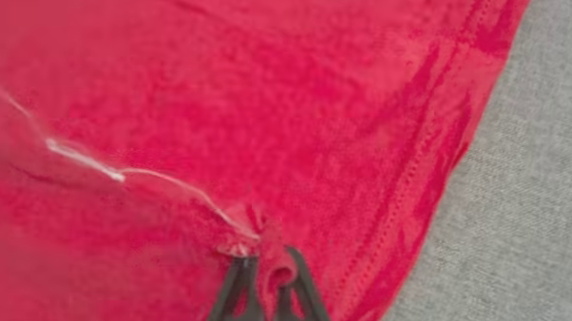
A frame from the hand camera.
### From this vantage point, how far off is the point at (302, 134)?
Somewhere near 16.3 centimetres.

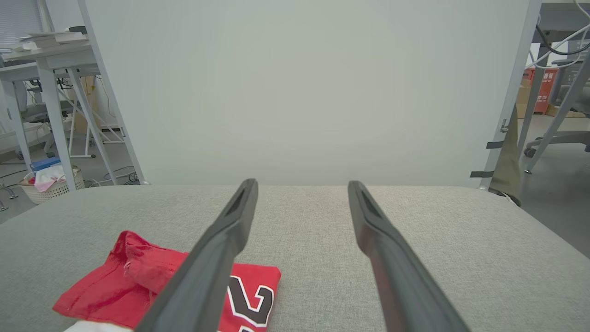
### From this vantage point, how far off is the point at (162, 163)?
Somewhere near 83.8 centimetres.

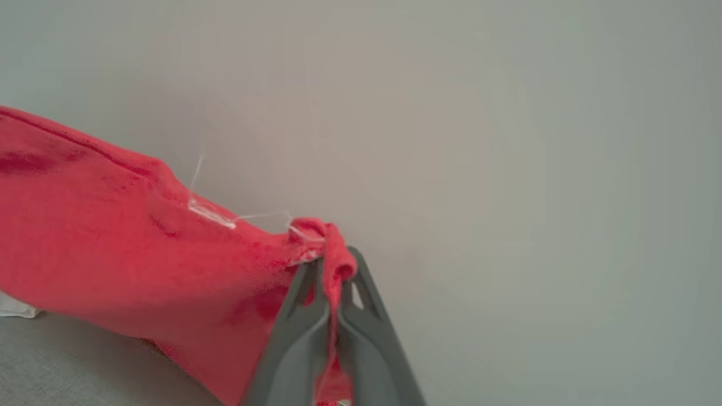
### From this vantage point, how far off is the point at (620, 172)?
Somewhere near 28.7 centimetres.

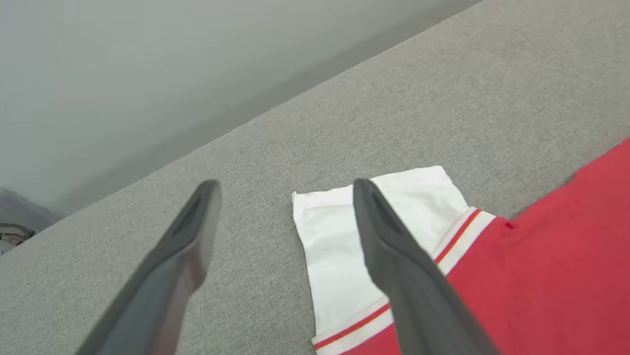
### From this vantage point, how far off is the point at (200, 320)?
Somewhere near 24.9 centimetres.

